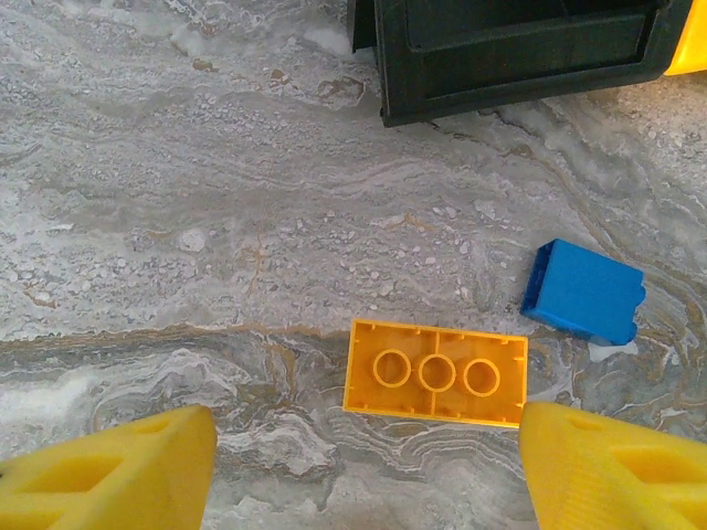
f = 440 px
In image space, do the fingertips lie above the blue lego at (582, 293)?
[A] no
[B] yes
A
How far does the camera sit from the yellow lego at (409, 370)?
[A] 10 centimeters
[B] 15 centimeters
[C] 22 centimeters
B
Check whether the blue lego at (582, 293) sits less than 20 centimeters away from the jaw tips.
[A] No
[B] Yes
B
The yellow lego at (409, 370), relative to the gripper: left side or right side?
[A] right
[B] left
A
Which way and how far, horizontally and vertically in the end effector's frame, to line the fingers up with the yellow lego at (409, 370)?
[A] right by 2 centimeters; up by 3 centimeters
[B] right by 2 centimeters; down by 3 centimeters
B
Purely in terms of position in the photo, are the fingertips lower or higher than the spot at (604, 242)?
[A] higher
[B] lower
B
